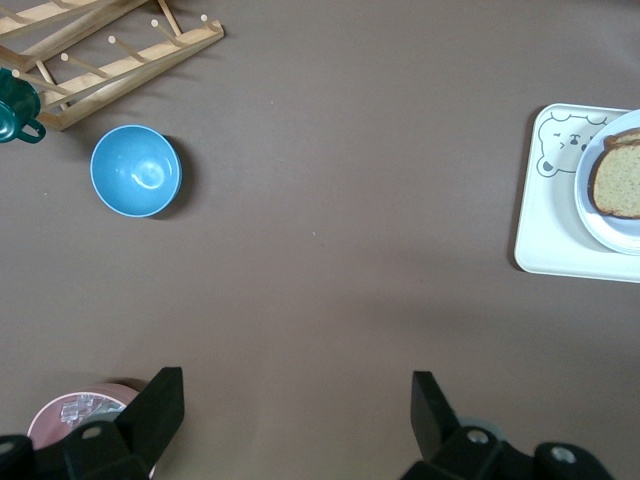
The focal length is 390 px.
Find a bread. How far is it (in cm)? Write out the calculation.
Position in the image: (620, 180)
Edges: (614, 143), (614, 215)
Span in pixels = 215 - 143 = 72 px
True span: about 10.5 cm
Distance from the camera = focal length * true span / span in pixels = 390 * 10.5 / 72 = 56.9 cm
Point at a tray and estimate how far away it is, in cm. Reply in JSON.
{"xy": [550, 230], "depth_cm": 62.3}
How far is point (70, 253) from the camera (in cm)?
64.0
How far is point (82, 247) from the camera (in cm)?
63.8
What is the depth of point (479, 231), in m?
0.627
